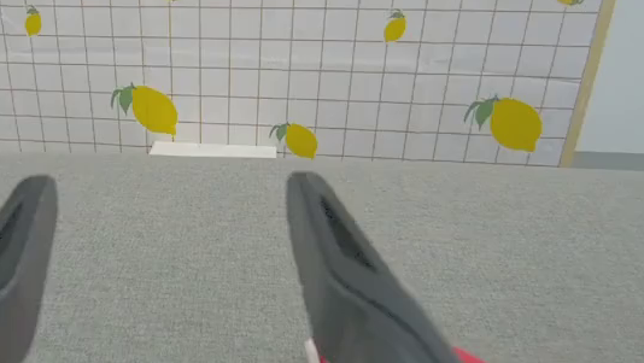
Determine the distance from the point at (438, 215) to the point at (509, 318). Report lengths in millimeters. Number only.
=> 106
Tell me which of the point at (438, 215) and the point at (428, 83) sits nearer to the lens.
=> point at (438, 215)
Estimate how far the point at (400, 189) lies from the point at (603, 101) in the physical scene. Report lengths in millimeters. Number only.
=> 904
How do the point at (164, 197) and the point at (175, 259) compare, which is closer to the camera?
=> point at (175, 259)
